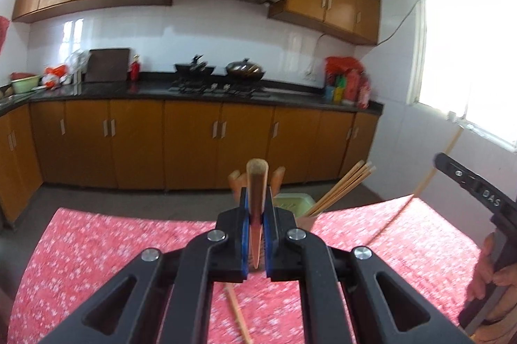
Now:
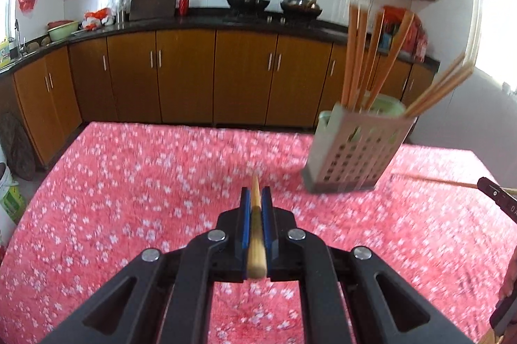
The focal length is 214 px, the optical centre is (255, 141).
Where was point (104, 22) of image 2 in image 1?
[62, 81]
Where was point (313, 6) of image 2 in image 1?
[255, 70]
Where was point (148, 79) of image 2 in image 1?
[103, 146]
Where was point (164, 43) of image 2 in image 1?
[116, 113]
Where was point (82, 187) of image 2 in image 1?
[63, 271]
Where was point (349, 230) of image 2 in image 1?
[270, 301]
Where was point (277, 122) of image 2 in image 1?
[226, 186]
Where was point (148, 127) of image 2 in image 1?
[108, 218]
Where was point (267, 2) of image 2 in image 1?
[212, 69]
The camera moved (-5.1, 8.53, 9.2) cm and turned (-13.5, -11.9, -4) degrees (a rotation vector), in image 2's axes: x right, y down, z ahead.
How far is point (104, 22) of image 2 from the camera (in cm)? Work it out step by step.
Match in image 1: (62, 81)
Lens distortion: too large to triangulate
Depth ≈ 129.8 cm
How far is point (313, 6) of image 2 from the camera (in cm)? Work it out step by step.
Match in image 1: (255, 70)
Lens distortion: too large to triangulate
Depth ≈ 126.4 cm
